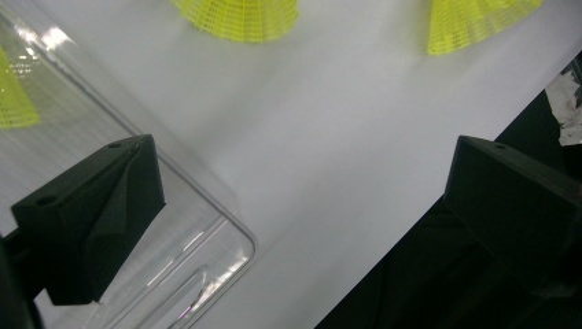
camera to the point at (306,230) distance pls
Its depth is about 0.220 meters.
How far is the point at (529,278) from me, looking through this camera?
I'd estimate 0.069 meters.
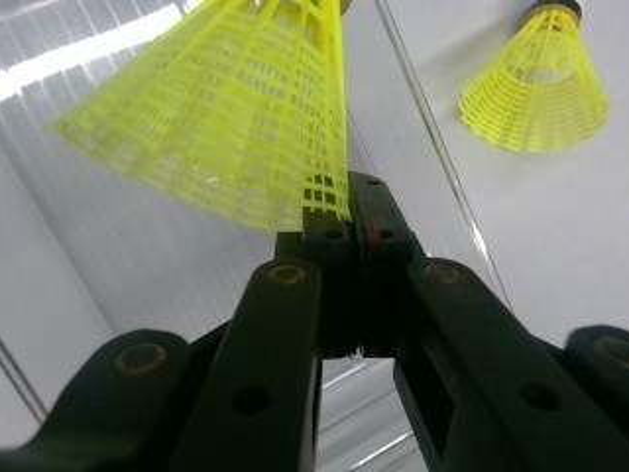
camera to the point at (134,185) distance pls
Its depth is about 0.199 meters.
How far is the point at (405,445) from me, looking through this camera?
I'd estimate 0.242 meters.
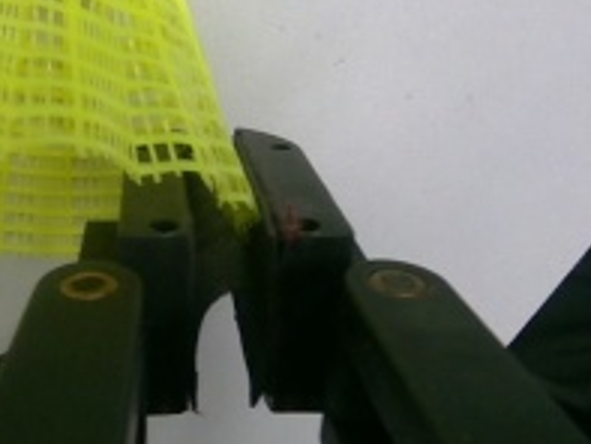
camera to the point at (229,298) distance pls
Its depth is about 0.118 meters.
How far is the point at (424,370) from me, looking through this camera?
I'd estimate 0.068 meters.
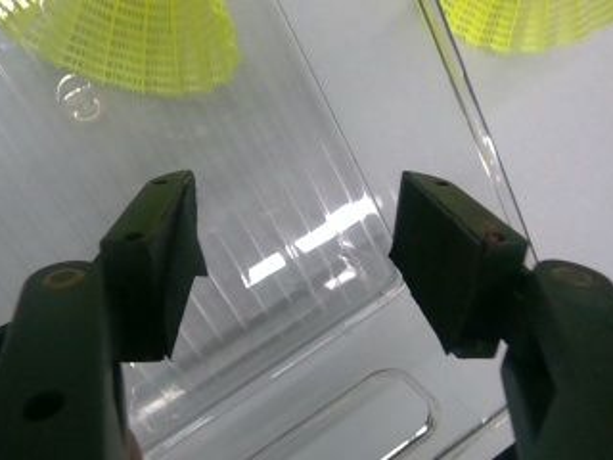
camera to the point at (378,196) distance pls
Its depth is about 0.175 meters.
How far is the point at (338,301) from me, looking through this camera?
I'd estimate 0.178 meters.
